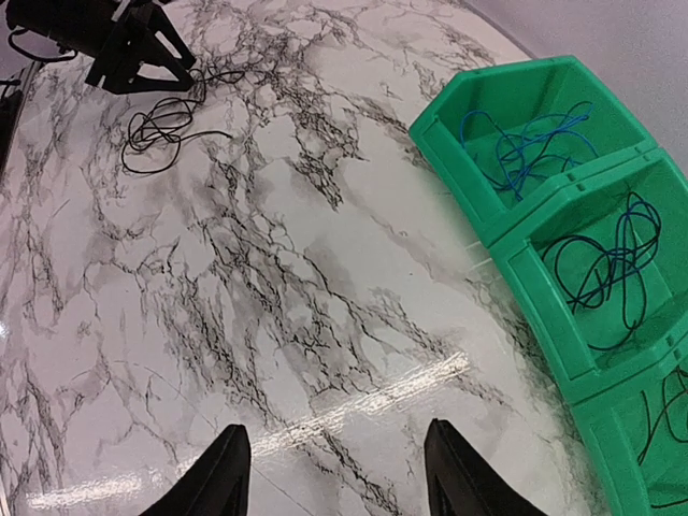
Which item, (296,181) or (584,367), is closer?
(584,367)

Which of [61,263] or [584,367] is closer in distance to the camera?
[584,367]

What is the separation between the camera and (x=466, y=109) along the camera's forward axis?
283 mm

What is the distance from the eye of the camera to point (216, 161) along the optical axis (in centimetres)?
32.5

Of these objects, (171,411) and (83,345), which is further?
(83,345)

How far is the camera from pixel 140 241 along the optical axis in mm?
292

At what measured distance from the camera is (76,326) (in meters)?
0.260

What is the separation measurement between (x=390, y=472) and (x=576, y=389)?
0.129 metres

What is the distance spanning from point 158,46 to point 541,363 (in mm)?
402

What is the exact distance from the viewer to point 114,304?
268 millimetres

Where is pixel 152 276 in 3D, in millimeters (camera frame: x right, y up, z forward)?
(-149, -17, 277)

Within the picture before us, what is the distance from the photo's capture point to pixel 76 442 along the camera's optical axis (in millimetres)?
217

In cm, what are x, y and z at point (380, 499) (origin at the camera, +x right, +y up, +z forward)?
(2.9, -15.5, 20.0)

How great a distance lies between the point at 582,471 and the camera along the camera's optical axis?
0.192 meters

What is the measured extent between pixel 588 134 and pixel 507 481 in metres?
0.307

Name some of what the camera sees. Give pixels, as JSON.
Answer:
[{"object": "blue cable", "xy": [516, 151]}]

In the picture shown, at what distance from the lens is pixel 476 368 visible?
0.233 metres

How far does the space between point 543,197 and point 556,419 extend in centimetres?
15.4
